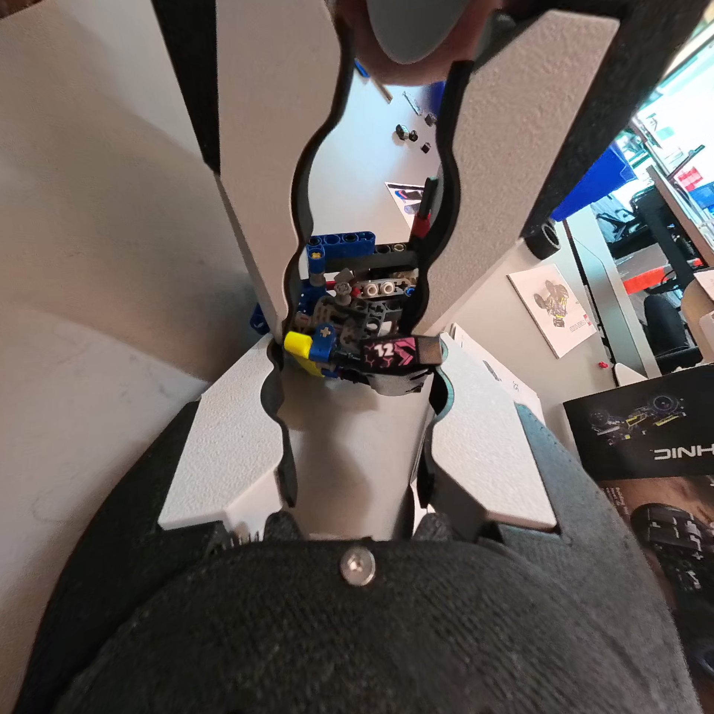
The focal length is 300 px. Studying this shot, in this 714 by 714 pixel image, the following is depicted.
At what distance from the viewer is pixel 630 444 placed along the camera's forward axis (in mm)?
229

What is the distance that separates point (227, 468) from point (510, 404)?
7.8 cm

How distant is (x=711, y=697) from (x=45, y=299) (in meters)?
0.409

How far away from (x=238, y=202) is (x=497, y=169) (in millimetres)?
65

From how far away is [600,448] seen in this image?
245mm

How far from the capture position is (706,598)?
0.186 m

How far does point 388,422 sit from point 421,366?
3.08 inches

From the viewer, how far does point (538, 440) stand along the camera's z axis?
0.252 feet

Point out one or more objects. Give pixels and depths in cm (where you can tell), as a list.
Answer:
- black tyre (543, 241): 37.9 cm
- blue bin (595, 177)
- black panel (398, 349): 10.3 cm
- model (359, 301): 13.3 cm
- dark product box (649, 428): 22.1 cm
- small leaflet (552, 309): 35.0 cm

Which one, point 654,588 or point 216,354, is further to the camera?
point 216,354

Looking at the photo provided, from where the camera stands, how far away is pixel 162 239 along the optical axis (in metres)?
0.148

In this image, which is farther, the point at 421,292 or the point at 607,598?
the point at 421,292

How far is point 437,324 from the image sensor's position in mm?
102

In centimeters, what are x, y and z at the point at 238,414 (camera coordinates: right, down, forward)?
(-3.3, 1.6, 8.4)

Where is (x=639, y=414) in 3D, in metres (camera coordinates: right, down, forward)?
(0.215, 0.043, 0.228)

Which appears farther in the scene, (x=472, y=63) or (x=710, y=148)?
(x=710, y=148)

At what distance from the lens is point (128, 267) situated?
0.135m

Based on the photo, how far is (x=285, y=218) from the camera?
0.081 meters
